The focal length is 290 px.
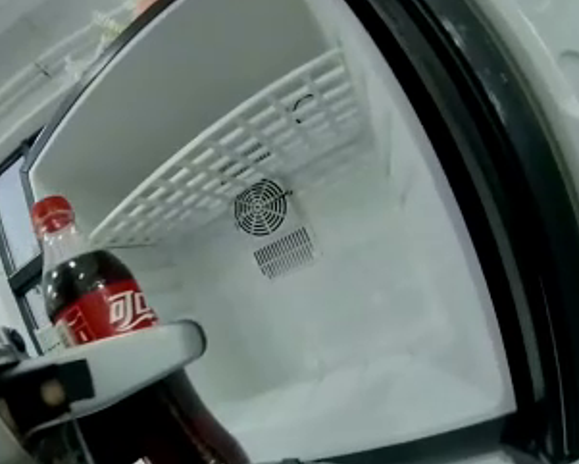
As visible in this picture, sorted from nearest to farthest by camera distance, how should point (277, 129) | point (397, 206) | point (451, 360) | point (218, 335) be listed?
point (451, 360)
point (277, 129)
point (397, 206)
point (218, 335)

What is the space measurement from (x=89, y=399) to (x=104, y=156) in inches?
13.36

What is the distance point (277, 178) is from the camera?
0.43m

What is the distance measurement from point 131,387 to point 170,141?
1.141 feet

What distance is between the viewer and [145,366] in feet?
0.41

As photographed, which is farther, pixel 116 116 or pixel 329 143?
pixel 329 143

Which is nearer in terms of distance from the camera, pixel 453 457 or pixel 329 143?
pixel 453 457

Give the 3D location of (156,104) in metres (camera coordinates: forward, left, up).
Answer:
(0.334, 0.152, 0.153)

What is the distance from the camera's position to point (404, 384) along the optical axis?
9.71 inches

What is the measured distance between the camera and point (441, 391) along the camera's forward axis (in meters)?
0.20

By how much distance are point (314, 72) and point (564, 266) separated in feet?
0.76

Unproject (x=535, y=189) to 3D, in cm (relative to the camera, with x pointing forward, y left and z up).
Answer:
(10.8, -10.7, 2.6)

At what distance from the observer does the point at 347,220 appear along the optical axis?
0.40m

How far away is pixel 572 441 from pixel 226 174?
0.40 m

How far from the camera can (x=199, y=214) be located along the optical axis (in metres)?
0.43

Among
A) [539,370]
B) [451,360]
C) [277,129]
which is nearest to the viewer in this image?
[539,370]

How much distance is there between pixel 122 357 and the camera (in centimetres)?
12.2

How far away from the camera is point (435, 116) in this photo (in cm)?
16.1

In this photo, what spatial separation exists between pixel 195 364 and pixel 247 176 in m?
0.28

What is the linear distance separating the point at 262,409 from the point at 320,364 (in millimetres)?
107

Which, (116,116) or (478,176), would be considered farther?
(116,116)

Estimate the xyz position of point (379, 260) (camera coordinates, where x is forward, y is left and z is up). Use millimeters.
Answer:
(375, -119, -35)

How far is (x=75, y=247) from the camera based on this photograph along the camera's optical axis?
172 millimetres
